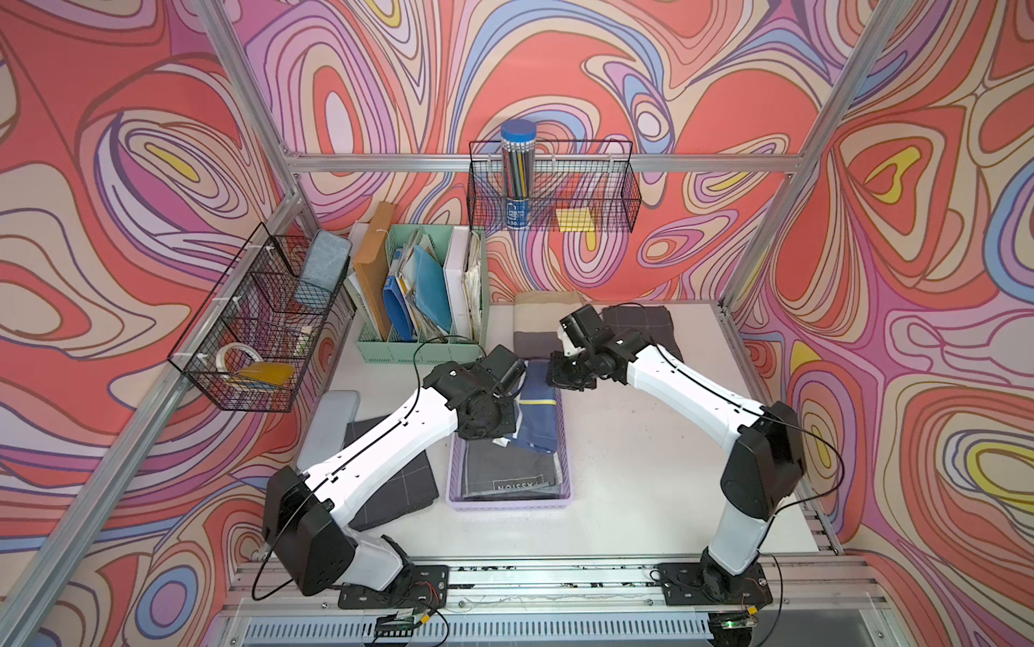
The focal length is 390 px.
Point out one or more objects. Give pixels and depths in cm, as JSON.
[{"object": "brown envelope folder", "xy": [373, 259], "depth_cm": 84.6}, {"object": "white binder in organizer", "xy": [454, 269], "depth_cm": 93.2}, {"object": "blue folder in organizer", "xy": [394, 299], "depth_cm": 97.0}, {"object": "green file organizer", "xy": [436, 277], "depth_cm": 95.4}, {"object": "yellow sticky notes", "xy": [581, 220], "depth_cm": 92.9}]
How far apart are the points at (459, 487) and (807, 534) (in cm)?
73.5
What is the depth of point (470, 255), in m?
0.970
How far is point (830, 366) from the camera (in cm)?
84.2
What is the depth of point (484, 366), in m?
0.603
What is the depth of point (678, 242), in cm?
111.4
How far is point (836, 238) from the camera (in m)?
0.836
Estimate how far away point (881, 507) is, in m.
0.736
